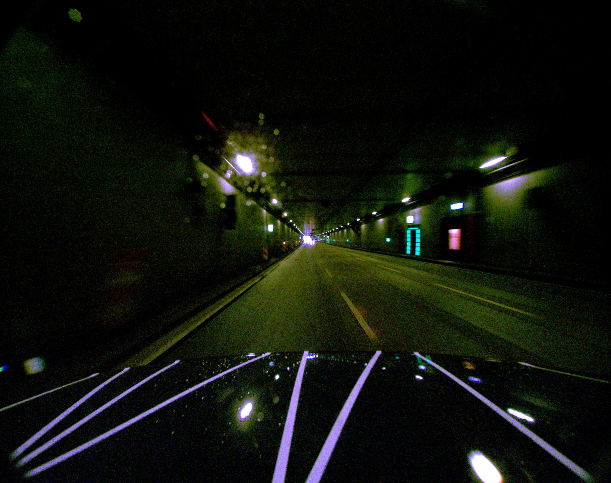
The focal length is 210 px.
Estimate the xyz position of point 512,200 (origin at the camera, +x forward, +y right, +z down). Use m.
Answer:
(9.43, 9.05, -1.91)

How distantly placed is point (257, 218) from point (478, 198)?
42.2 feet

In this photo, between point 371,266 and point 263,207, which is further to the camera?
point 263,207

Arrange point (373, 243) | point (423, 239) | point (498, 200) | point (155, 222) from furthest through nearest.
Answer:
point (373, 243), point (423, 239), point (498, 200), point (155, 222)

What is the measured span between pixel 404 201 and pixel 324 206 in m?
7.49

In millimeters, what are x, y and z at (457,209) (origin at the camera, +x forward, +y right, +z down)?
(12403, 8726, -2013)

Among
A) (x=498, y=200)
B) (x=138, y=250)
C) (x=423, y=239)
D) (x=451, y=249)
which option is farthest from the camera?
(x=423, y=239)

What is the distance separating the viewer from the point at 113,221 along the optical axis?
3865 mm

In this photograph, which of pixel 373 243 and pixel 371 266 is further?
pixel 373 243

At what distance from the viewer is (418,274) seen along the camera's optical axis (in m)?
9.55

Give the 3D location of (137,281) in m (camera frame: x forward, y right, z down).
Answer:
(3.88, -3.07, 0.68)

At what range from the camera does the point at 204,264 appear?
23.7 ft

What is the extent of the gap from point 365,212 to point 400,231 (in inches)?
305

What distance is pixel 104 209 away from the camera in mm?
3690

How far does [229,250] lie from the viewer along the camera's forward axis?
31.0ft

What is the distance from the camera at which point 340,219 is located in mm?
36508

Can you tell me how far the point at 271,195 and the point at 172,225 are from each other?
10.6 metres

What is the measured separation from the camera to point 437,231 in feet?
49.2

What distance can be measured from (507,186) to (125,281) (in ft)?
45.6

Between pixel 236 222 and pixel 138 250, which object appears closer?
pixel 138 250

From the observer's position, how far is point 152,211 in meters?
4.83

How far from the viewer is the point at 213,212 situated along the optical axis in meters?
8.00

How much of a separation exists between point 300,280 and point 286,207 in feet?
43.5
